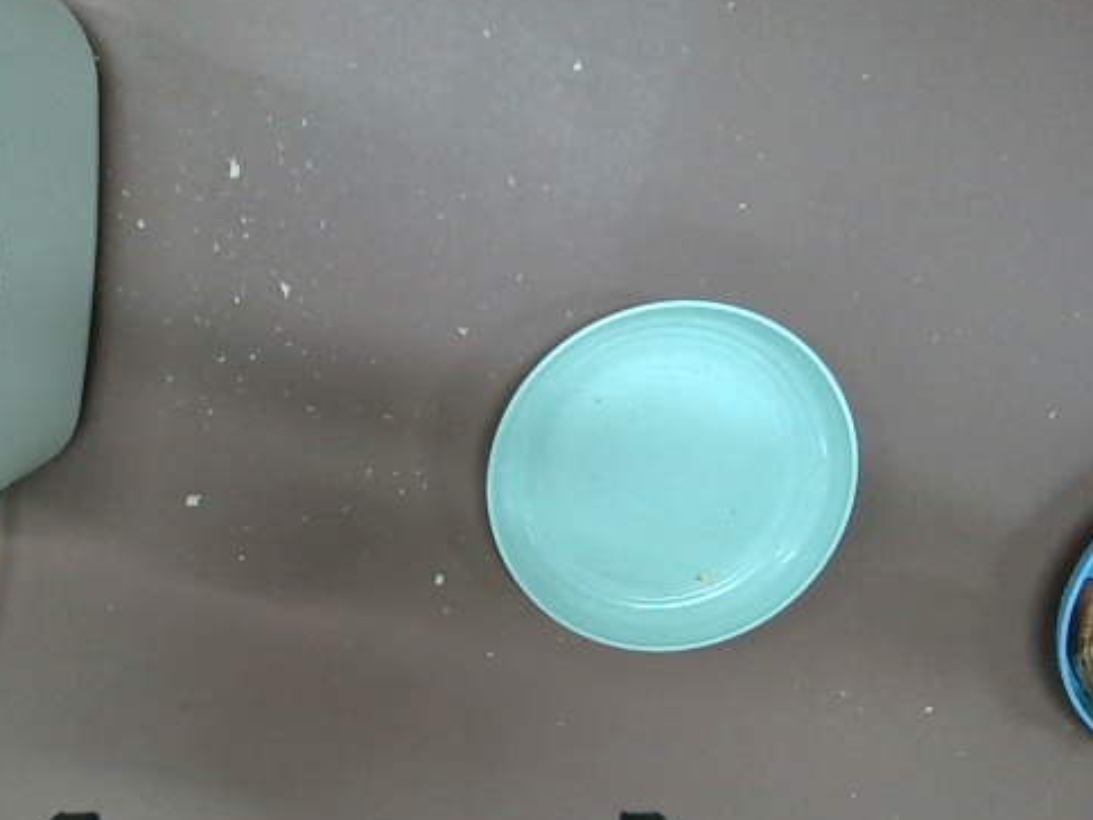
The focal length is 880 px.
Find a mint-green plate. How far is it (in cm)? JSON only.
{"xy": [674, 468], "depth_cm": 48.8}
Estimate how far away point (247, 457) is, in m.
0.501
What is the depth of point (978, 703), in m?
0.531
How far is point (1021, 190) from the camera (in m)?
0.440
